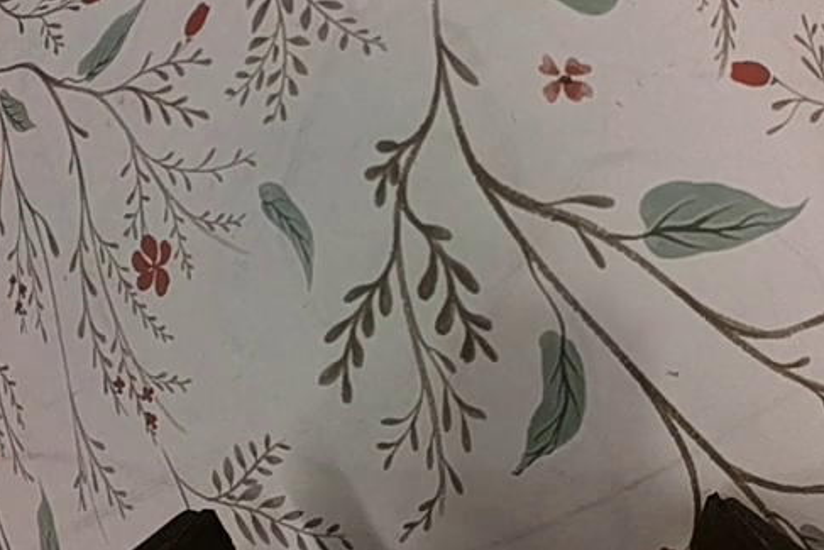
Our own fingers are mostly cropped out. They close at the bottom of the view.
[request] Where is the matte printed cloth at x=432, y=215 left-right relative to the gripper fingers, and how far?
[reply] left: 0.2 in
[request] How much more forward travel do the fingers need to be level with the matte printed cloth?
A. 0.7 in
B. 3.6 in
C. 1.6 in
[reply] C.
